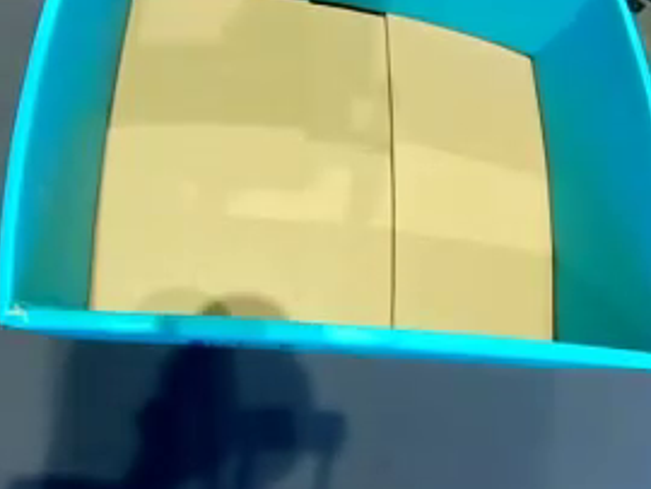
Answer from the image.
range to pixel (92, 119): 30.6 cm
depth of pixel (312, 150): 37.5 cm
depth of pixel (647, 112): 29.6 cm
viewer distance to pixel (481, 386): 37.1 cm
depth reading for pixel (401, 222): 37.7 cm
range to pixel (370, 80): 39.8 cm
